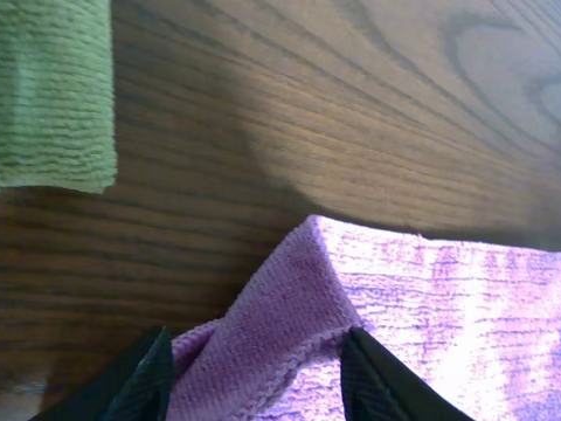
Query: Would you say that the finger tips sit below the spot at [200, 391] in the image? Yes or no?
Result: no
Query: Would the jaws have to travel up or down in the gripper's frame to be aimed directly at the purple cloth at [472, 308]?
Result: down
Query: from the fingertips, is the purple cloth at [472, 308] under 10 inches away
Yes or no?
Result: yes
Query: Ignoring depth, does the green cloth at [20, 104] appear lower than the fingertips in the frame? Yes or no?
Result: no
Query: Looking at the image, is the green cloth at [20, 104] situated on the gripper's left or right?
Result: left
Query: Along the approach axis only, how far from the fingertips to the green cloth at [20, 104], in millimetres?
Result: 9 millimetres
